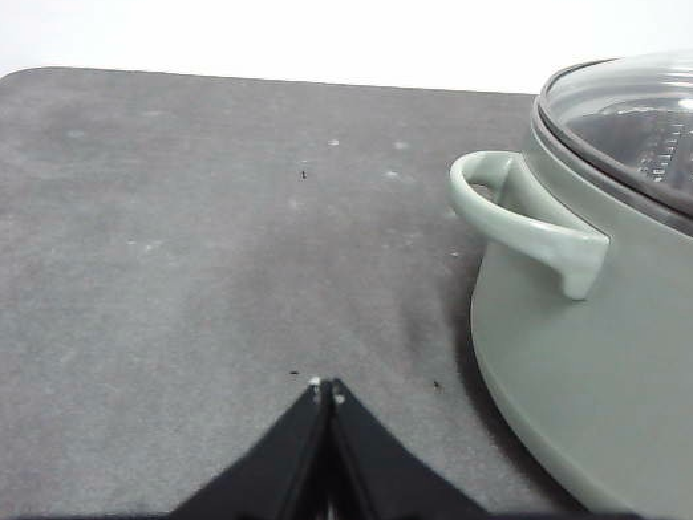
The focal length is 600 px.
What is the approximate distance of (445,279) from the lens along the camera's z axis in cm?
38.7

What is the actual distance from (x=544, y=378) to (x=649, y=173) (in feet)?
0.490

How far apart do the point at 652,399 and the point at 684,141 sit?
18.2cm

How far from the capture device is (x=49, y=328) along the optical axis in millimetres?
316

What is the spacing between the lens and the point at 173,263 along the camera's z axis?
378 mm

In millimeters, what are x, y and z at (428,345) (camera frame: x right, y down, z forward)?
(45, 47, 330)

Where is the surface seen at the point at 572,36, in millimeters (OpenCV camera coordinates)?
(264, -262, 727)

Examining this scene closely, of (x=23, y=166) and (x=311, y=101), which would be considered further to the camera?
(x=311, y=101)

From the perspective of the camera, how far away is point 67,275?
1.174ft

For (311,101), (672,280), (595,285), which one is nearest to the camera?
(672,280)

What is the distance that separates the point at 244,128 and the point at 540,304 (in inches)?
16.97

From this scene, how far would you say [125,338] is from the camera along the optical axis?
1.029 ft

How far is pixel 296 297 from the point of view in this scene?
1.174 ft

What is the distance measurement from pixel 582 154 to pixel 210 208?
29.5 cm

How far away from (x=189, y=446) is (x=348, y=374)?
8.7cm

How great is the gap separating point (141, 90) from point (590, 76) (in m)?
0.512

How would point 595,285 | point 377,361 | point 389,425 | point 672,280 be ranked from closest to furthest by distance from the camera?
point 672,280
point 595,285
point 389,425
point 377,361

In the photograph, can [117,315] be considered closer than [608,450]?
No

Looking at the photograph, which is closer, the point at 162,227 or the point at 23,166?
the point at 162,227

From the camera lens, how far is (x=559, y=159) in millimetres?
218

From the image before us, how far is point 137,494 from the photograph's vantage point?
0.776ft

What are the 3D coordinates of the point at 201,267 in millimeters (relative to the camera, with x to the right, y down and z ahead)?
(-92, 5, 378)

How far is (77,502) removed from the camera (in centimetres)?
23.1
